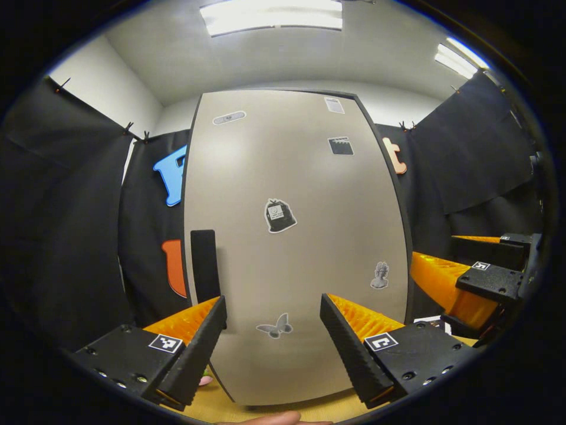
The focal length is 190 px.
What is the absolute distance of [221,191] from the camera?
24.9 centimetres

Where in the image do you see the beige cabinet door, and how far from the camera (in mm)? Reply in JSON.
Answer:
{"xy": [296, 248], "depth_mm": 239}

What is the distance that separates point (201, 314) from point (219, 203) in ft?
0.560

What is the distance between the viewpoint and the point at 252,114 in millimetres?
300

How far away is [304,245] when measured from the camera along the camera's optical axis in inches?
9.49

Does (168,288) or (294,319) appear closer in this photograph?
(294,319)

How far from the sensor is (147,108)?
1.164 m

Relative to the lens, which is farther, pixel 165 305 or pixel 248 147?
pixel 165 305

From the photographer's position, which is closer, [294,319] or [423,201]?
[294,319]

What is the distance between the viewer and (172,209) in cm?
71.6

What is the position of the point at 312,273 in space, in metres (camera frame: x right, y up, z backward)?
(0.039, -0.089, -0.231)

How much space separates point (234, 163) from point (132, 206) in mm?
749

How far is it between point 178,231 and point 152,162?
455 mm

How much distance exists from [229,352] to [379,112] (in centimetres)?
192.7

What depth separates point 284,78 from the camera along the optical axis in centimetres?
145.7

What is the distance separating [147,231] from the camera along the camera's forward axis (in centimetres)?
66.2

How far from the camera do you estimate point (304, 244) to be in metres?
0.242

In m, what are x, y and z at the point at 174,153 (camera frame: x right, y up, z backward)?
(-0.544, 0.338, -0.793)
